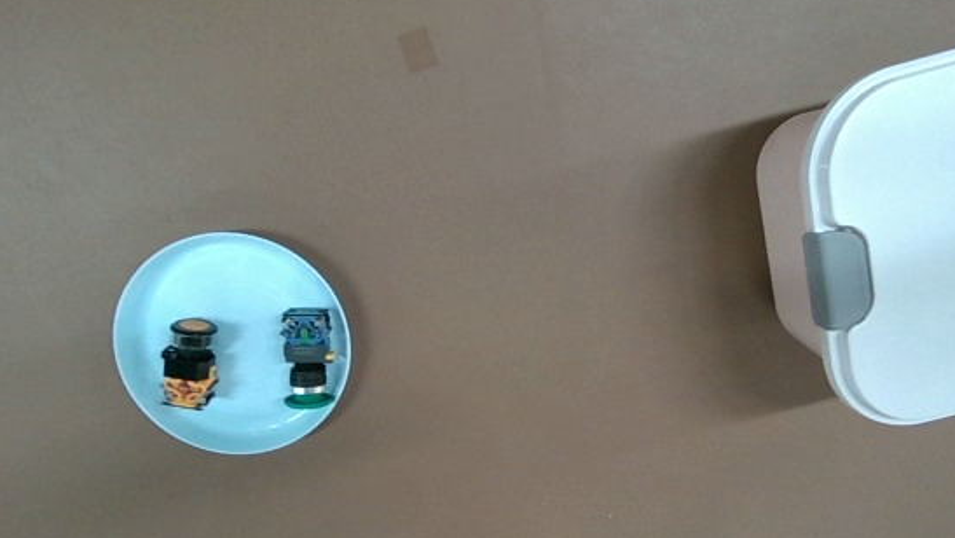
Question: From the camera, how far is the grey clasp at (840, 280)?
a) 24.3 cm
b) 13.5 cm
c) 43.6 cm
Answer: c)

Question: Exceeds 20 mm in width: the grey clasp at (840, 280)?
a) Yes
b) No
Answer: a)

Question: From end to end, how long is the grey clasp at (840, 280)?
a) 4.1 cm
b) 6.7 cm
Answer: b)

